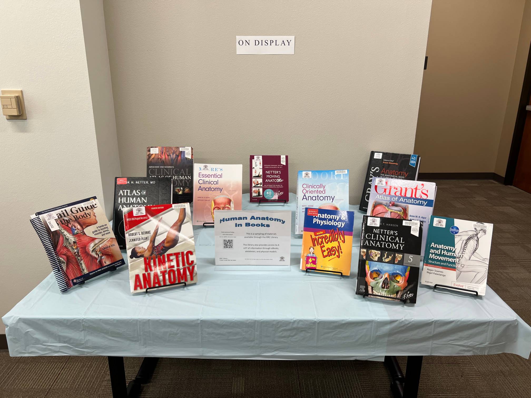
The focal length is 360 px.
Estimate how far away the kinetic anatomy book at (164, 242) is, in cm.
128.6
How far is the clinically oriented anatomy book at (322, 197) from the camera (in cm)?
171.4
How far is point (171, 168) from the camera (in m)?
1.924
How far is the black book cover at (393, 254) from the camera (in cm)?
122.4
